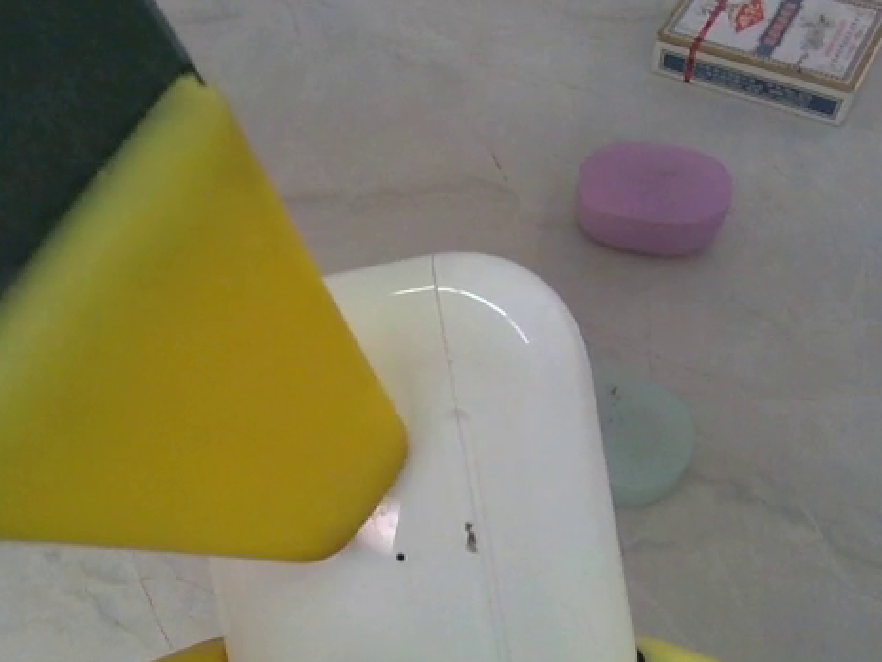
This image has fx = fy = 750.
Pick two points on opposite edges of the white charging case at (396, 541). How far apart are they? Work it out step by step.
Actual size ≈ 4.2 cm
Edges: (212, 572), (611, 507)
Size in the image = √((611 − 212)² + (572 − 507)²) = 404 px
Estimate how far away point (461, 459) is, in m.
0.072
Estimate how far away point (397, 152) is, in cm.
35.0
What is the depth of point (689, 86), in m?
0.344
